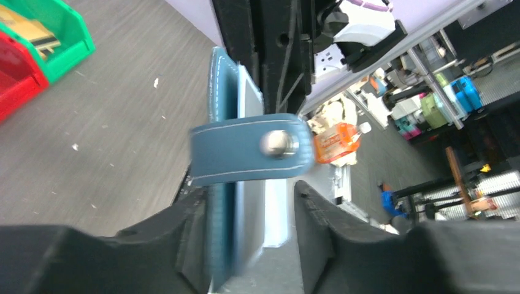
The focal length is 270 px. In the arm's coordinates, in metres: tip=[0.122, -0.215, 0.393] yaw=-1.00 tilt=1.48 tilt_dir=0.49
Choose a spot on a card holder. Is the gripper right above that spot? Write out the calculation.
Card holder: pixel (224, 97)
Going straight down, the gripper lands at: (100, 267)
Offset right in the picture ≈ -0.042 m (as if seen from straight overhead; perspective puts the point's pixel right of the landing spot)
Offset up in the picture ≈ 0.014 m
Picture right, in the arm's axes = (cos(yaw), sin(yaw)) = (cos(-1.00), sin(-1.00)) = (0.540, -0.841)
Picture up, in the arm's axes = (-sin(yaw), cos(yaw)) = (0.841, 0.540)
Move = offset right × picture right + offset up × picture up = -0.042 × (0.540, -0.841) + 0.014 × (0.841, 0.540) = (-0.011, 0.043) m
New position = tip + move = (0.122, -0.215) + (-0.011, 0.043) = (0.111, -0.172) m
Length of the move = √((-0.011)² + 0.043²) = 0.044 m
Lined up (within 0.02 m)? 0.044 ≥ 0.02, so no
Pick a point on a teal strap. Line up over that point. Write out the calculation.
Teal strap: pixel (244, 154)
Going straight down, the gripper lands at: (100, 267)
Offset right in the picture ≈ -0.036 m (as if seen from straight overhead; perspective puts the point's pixel right of the landing spot)
Offset up in the picture ≈ -0.016 m (as if seen from straight overhead; perspective puts the point's pixel above the landing spot)
Picture right, in the arm's axes = (cos(yaw), sin(yaw)) = (cos(-1.00), sin(-1.00)) = (0.540, -0.841)
Picture up, in the arm's axes = (-sin(yaw), cos(yaw)) = (0.841, 0.540)
Move = offset right × picture right + offset up × picture up = -0.036 × (0.540, -0.841) + (-0.016) × (0.841, 0.540) = (-0.033, 0.022) m
New position = tip + move = (0.122, -0.215) + (-0.033, 0.022) = (0.089, -0.193) m
Length of the move = √((-0.033)² + 0.022²) = 0.040 m
Lined up before the move (within 0.02 m)? 0.040 ≥ 0.02, so no
